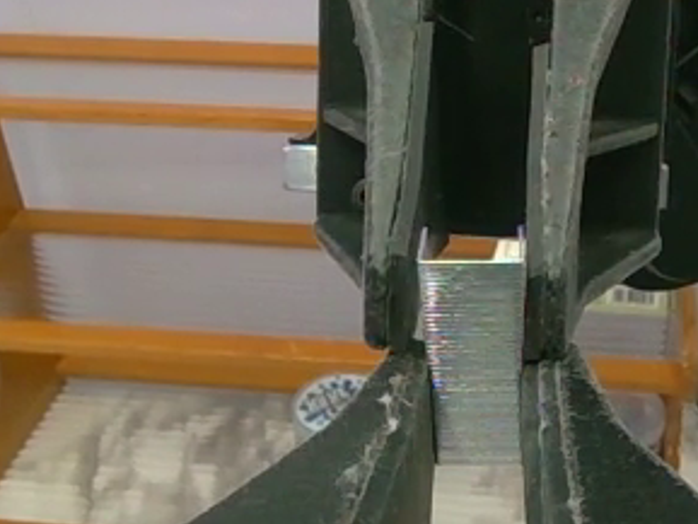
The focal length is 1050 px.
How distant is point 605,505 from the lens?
8.4 cm

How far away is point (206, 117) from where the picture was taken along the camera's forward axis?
1.987 feet

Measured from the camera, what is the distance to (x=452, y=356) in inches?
5.42

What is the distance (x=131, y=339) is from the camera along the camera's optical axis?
0.670 m

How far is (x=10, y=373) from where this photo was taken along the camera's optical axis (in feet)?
2.673

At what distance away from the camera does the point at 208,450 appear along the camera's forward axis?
80.4 centimetres

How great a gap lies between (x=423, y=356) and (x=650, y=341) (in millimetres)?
552

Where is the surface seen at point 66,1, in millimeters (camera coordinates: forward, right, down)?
(748, -187, -178)

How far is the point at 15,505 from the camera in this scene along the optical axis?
779 millimetres

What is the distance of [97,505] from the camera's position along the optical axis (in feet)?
2.527

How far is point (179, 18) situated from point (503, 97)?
0.573m

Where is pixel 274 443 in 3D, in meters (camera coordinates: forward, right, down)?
(0.801, -0.051, 0.134)

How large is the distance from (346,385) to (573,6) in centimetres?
56.4

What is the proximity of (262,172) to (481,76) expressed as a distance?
589mm

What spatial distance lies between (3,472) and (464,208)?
2.200 ft

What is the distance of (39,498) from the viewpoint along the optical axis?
0.783 metres

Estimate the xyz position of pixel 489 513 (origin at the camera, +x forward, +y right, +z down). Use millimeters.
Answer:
(717, 98, 172)

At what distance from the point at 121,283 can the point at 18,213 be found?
0.092m
